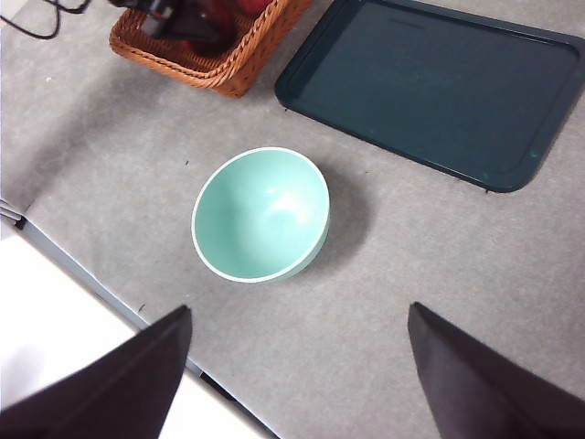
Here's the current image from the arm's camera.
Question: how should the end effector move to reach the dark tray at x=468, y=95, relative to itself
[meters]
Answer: Right by 0.154 m, up by 0.040 m, forward by 0.288 m.

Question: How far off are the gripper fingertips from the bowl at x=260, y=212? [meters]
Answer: 0.272 m.

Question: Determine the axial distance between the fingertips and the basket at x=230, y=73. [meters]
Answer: 0.323 m.

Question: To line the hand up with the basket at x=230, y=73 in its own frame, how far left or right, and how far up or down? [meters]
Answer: Left by 0.067 m, up by 0.058 m.

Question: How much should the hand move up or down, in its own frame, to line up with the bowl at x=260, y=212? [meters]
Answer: Down by 0.064 m.

